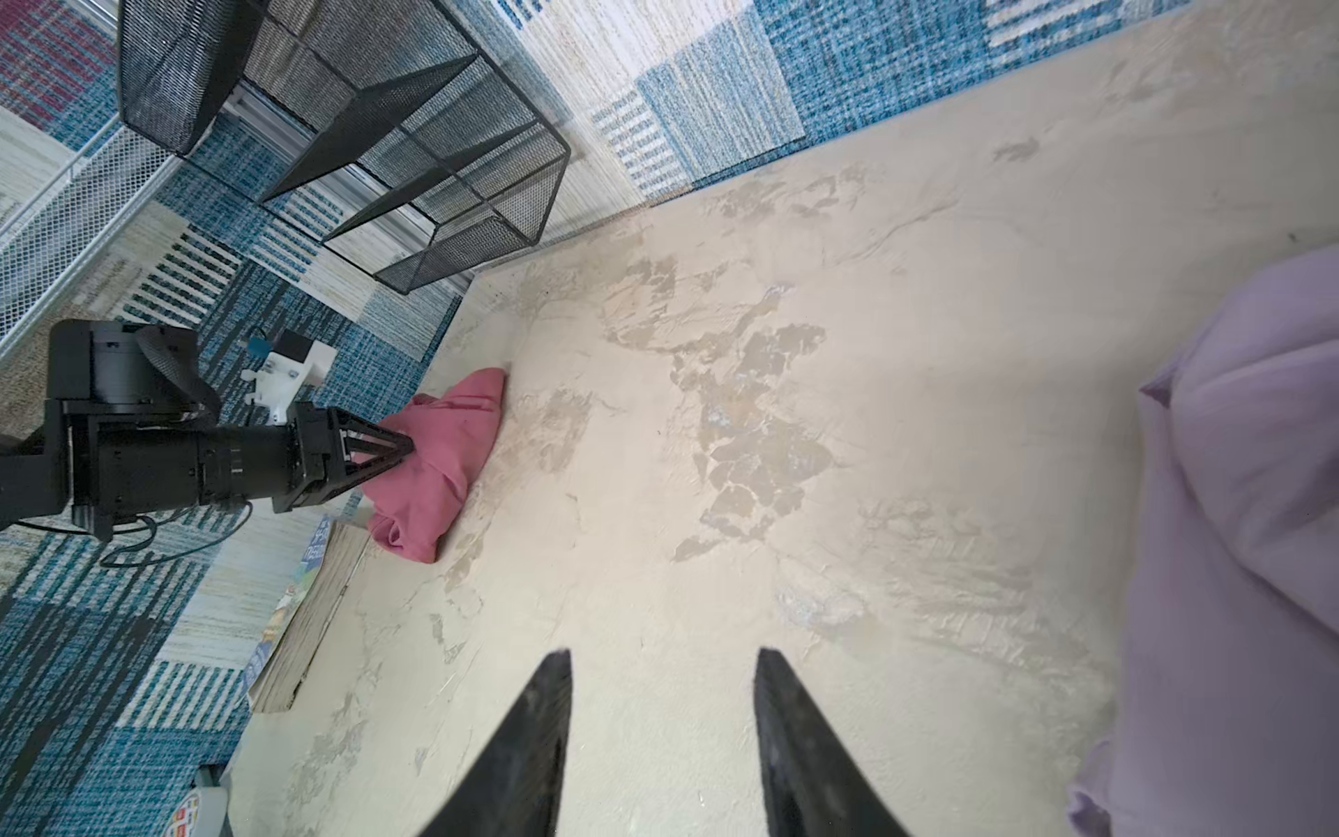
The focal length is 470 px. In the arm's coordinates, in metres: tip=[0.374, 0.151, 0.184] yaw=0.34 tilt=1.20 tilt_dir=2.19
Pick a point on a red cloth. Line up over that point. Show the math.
Red cloth: pixel (420, 492)
Where the gripper would land: (880, 737)
Offset right in the picture ≈ -0.379 m
Offset up in the picture ≈ 0.209 m
Picture right, in the arm's axes = (cos(yaw), sin(yaw)) = (cos(0.34), sin(0.34)) = (0.943, 0.333)
Picture up, in the arm's axes = (-sin(yaw), cos(yaw)) = (-0.333, 0.943)
Move = offset right * picture right + offset up * picture up = -0.379 * (0.943, 0.333) + 0.209 * (-0.333, 0.943) = (-0.427, 0.071) m
Goal = tip + move = (0.374, 0.151) + (-0.427, 0.071) = (-0.053, 0.222) m
Length of the move = sqrt((-0.427)^2 + 0.071^2) = 0.433 m
Already lined up (within 0.02 m)? 0.433 >= 0.02, so no
